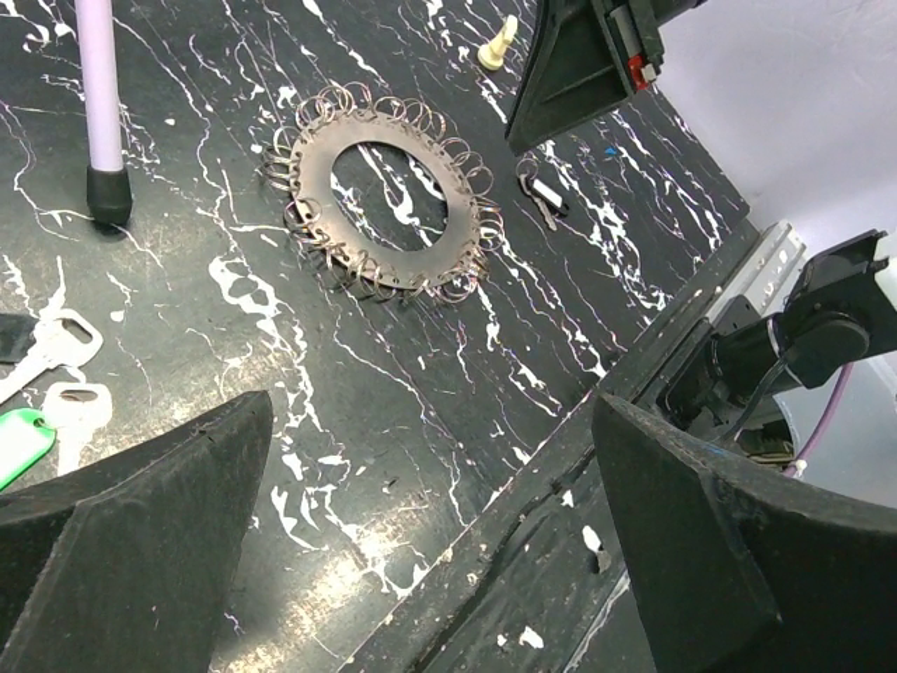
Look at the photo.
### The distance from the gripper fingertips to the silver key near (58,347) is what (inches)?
Something like 7.6 inches.

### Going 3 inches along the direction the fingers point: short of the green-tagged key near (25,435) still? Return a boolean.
false

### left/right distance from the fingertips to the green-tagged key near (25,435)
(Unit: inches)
Just about 6.6 inches to the left.

